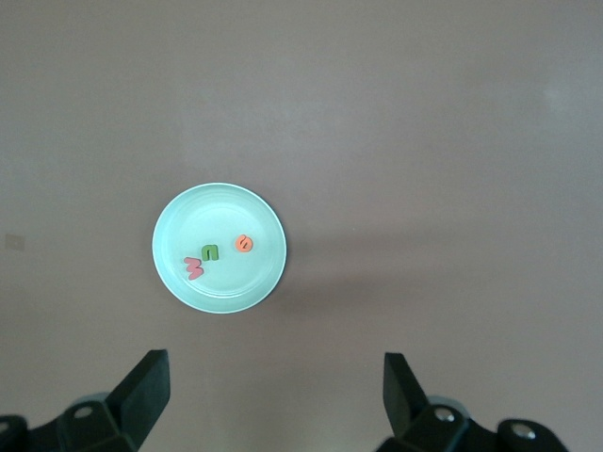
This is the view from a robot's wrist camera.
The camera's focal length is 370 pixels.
Measured across, the blue plate comes to 0.198 metres.
